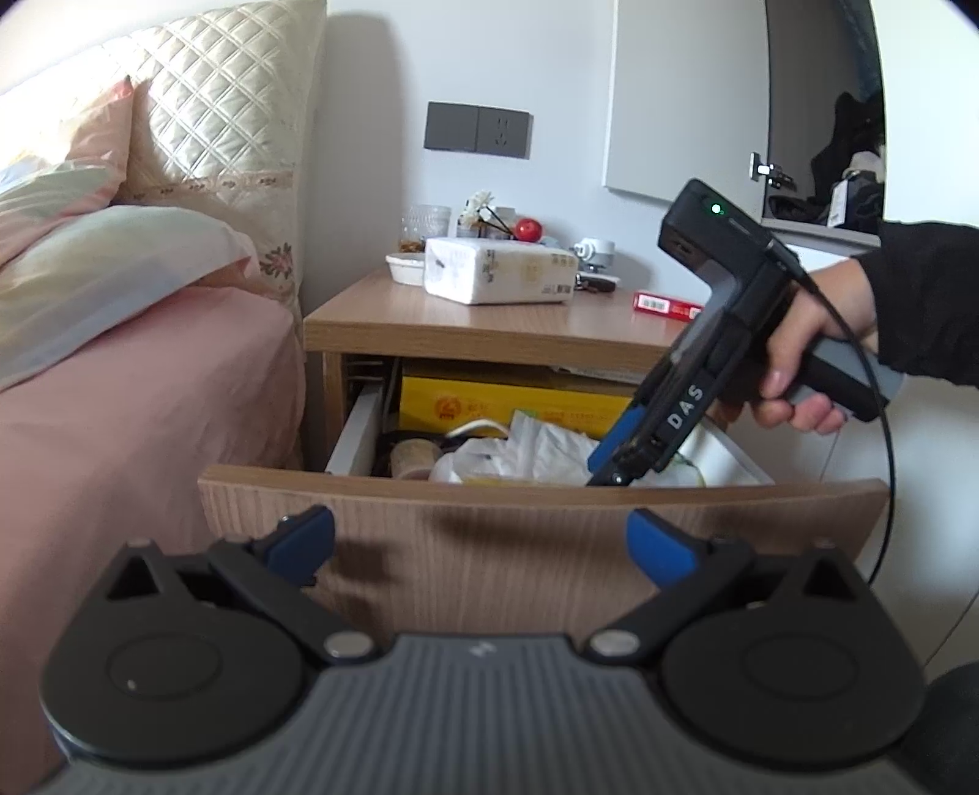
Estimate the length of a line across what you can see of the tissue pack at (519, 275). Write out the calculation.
Actual span: about 15.7 cm
Opposite edges: (424, 267), (574, 280)
Span in pixels = sqrt((574 - 424)^2 + (280 - 267)^2) = 151 px
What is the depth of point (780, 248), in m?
0.18
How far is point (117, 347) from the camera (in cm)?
27.1
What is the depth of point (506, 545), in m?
0.19
